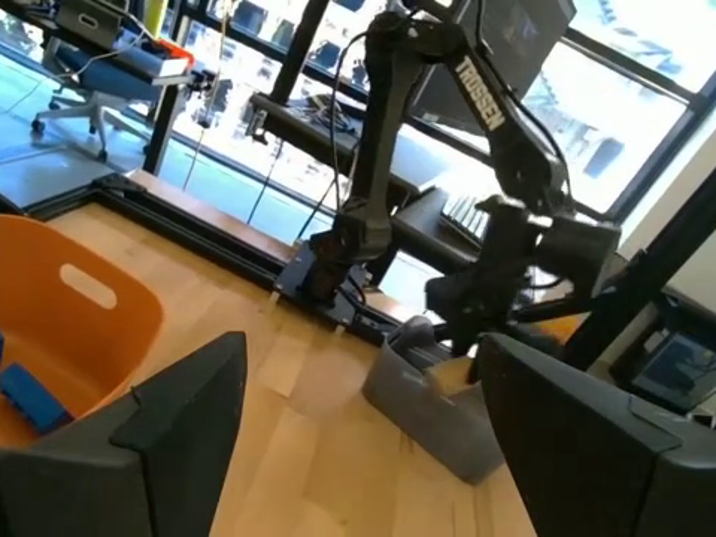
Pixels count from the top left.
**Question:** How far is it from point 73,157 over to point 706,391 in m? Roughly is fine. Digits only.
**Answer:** 4.2

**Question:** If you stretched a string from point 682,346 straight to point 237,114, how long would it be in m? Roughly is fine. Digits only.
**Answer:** 3.3

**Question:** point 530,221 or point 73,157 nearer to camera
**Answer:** point 530,221

